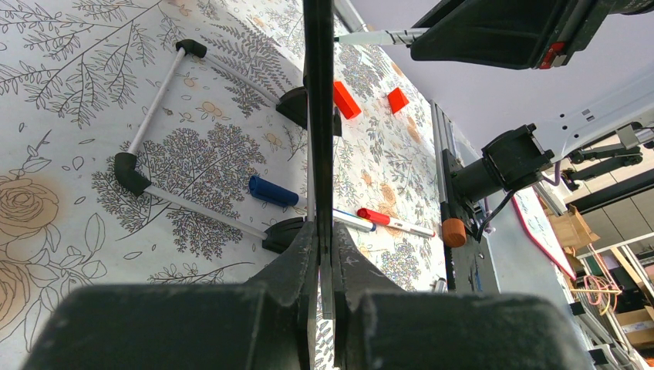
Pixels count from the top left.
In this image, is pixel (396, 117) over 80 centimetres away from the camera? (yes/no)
no
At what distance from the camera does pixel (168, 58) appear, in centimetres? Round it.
The camera is 26 centimetres from pixel (168, 58).
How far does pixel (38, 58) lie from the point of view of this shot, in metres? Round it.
About 0.18 metres.
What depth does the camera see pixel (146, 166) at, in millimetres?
That's 199 millimetres.
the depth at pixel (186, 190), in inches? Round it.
That's 8 inches.
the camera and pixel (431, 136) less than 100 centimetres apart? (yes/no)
yes
